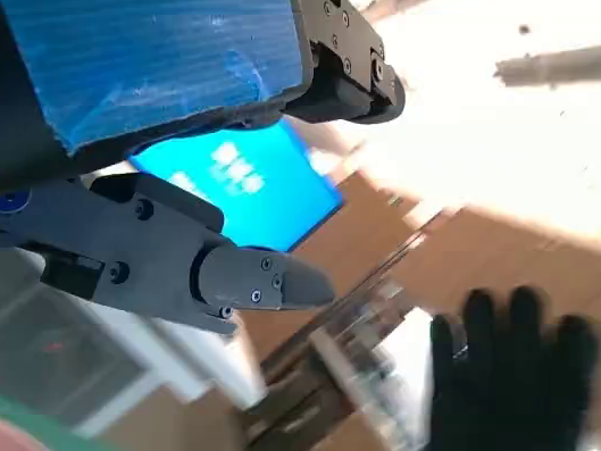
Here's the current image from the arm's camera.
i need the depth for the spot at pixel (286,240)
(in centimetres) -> About 123.9cm.
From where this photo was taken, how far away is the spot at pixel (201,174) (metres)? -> About 1.092m.
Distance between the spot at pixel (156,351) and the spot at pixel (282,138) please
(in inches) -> About 23.8in.
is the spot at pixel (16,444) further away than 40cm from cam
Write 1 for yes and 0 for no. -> 0
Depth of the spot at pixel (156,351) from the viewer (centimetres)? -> About 101.4cm.
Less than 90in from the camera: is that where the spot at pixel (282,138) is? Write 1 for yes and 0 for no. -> 1
